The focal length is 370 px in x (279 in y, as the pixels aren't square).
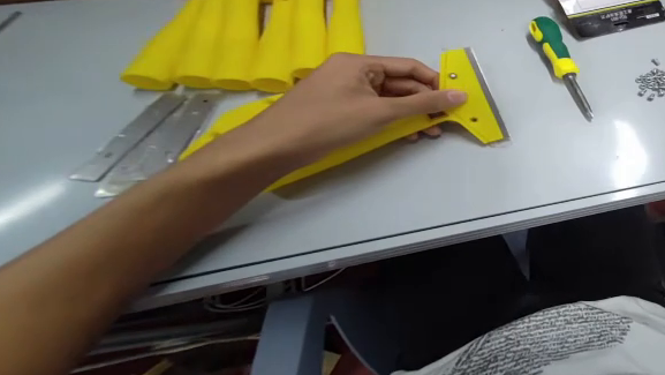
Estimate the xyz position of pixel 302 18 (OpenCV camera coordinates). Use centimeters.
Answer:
(-3.6, -20.3, 40.3)

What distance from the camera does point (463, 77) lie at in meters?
0.283

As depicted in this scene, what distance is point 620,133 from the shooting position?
0.253 metres

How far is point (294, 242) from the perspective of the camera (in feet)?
1.149

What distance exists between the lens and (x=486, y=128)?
0.965 feet

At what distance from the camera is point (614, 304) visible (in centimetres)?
37.9

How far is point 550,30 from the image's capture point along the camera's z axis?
0.976 ft

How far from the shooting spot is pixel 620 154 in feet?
0.817

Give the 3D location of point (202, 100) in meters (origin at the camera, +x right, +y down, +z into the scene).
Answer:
(-0.100, -0.102, 0.440)

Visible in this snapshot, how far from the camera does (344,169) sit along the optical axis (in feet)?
1.158

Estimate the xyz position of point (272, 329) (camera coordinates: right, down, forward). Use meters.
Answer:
(-0.046, 0.190, 0.539)

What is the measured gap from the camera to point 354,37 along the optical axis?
394mm
